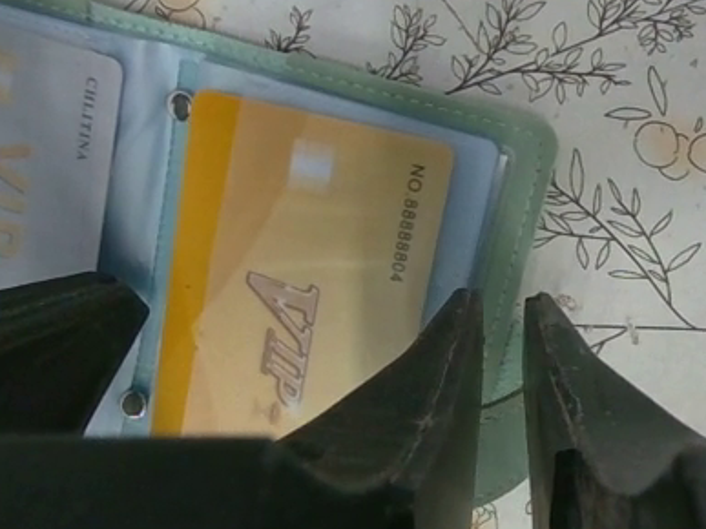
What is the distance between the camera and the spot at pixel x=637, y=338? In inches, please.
6.3 in
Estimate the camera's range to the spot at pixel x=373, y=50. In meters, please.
0.163 m
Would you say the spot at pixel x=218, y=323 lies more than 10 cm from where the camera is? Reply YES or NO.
YES
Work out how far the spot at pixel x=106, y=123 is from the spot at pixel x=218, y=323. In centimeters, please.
4.8 cm
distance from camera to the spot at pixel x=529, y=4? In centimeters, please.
15.0 cm
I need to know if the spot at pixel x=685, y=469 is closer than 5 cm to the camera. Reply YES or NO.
YES
